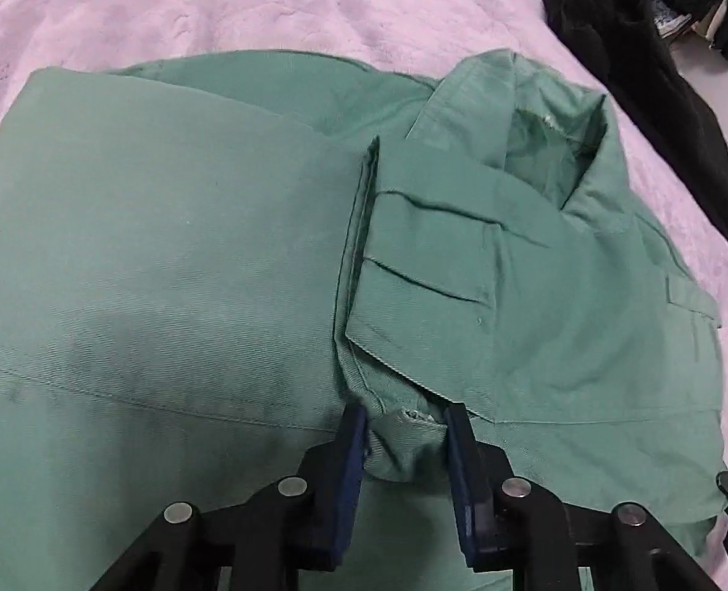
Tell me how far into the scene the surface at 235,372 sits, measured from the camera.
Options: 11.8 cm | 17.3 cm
11.8 cm

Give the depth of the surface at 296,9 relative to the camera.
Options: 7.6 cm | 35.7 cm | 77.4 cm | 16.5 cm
16.5 cm

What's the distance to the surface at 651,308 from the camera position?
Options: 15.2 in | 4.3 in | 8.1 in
8.1 in

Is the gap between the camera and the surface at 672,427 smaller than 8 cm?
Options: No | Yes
No

